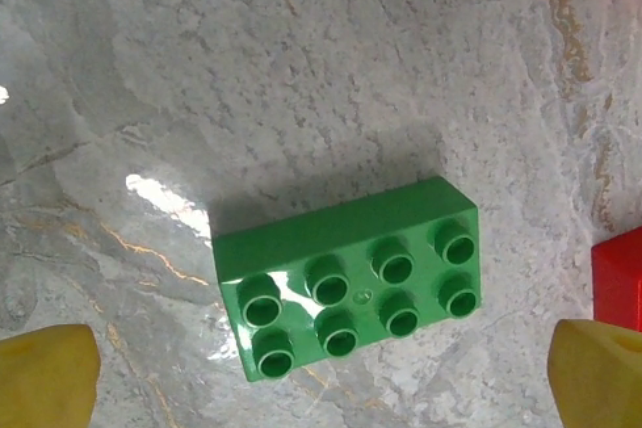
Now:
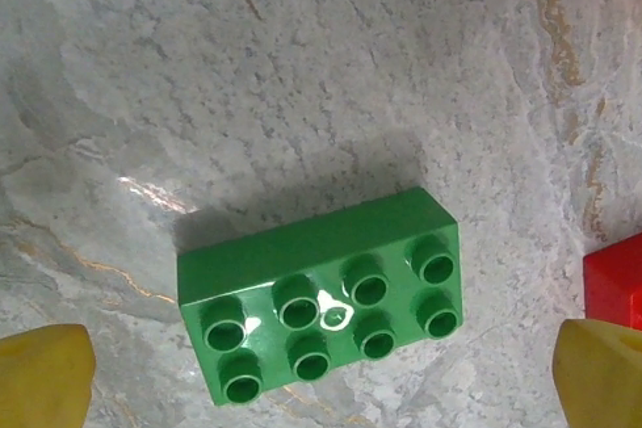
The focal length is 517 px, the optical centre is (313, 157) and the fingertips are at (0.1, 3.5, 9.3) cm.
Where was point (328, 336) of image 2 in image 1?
[356, 314]
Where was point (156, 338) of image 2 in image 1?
[189, 319]
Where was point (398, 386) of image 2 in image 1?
[415, 371]
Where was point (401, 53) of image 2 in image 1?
[423, 48]
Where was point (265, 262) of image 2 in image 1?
[298, 243]
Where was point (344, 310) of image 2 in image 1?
[371, 289]
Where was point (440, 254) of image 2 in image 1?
[462, 235]
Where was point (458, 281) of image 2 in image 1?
[478, 263]
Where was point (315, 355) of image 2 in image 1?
[345, 331]
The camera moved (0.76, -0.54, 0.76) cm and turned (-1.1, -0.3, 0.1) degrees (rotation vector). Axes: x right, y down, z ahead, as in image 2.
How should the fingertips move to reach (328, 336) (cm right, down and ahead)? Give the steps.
In image 1: (356, 314)
Lens distortion: small
Without the rotation = (356, 314) rotated by (1.1, 0.3, -0.1) degrees = (359, 303)
Shift in y = 303 - 336 = -33 px
Pixels from centre = 303 - 157 = 146 px
Depth = (focal length · move down - pixels from centre · move ahead) / shift = (517 · (-0.54) - 146 · 0.76) / (-33) = (-279.18 - 110.96) / (-33) = -390.14 / (-33) = 11.8 cm
Right of the camera = (x - centre x) · depth / focal length = (328 - 313) · 11.8 / 517 = 0.3 cm
Down from the camera = (y - centre y) · depth / focal length = (336 - 157) · 11.8 / 517 = 4.1 cm
From the fingertips = (right, down, depth) - fingertips = (0.3, 4.1, 11.8) - (0.1, 3.5, 9.3) = (0.2, 0.6, 2.5) cm
Between the fingers? no
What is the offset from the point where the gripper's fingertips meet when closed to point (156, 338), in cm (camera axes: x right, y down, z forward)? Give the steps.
In image 1: (189, 319)
Lens distortion: small
Without the rotation = (189, 319) rotated by (1.1, 0.3, -0.1) degrees = (193, 308)
Shift in x = 193 - 156 = 37 px
Pixels from centre = 193 - 313 = -120 px
Depth = (focal length · move right - pixels from centre · move ahead) / shift = (517 · 0.76 - (-120) · 0.76) / 37 = (392.92 - (-91.2)) / 37 = 484.12 / 37 = 13.1 cm
Right of the camera = (x - centre x) · depth / focal length = (156 - 313) · 13.1 / 517 = -4.0 cm
Down from the camera = (y - centre y) · depth / focal length = (338 - 157) · 13.1 / 517 = 4.6 cm
From the fingertips = (right, down, depth) - fingertips = (-4.0, 4.6, 13.1) - (0.1, 3.5, 9.3) = (-4.1, 1.1, 3.8) cm
Between the fingers? no
